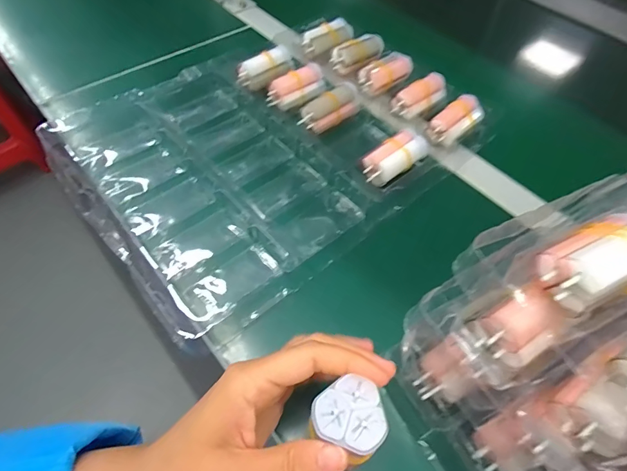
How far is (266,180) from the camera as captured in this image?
375 millimetres

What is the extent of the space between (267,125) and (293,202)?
10.7 cm

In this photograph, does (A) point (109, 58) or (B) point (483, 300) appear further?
(A) point (109, 58)

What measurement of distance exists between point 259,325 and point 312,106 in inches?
9.17

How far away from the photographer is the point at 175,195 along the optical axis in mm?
363

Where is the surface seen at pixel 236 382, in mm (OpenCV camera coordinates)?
(-39, 74, 194)

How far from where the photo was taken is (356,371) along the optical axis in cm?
20.2

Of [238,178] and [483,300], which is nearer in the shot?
[483,300]

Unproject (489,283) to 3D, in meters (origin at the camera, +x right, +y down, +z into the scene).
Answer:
(0.097, 0.026, 0.210)

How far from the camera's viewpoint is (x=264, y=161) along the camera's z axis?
1.281ft

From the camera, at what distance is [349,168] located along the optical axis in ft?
1.288

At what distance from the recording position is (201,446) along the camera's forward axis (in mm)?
185

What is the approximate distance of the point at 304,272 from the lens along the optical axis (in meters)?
0.325

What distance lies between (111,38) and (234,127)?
786 millimetres

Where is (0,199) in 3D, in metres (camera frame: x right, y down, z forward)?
(-0.768, -0.089, 0.951)

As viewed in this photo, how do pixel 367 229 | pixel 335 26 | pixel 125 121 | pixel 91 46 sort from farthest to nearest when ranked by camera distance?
pixel 91 46 > pixel 335 26 > pixel 125 121 > pixel 367 229

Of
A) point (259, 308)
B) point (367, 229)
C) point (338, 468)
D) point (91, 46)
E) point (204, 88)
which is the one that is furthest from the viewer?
point (91, 46)

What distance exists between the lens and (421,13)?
1.552 m

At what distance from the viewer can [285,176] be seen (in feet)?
1.254

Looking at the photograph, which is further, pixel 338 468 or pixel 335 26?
pixel 335 26

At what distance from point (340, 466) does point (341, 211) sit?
0.228 m

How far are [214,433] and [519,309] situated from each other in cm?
16.9

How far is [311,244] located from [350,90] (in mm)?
191
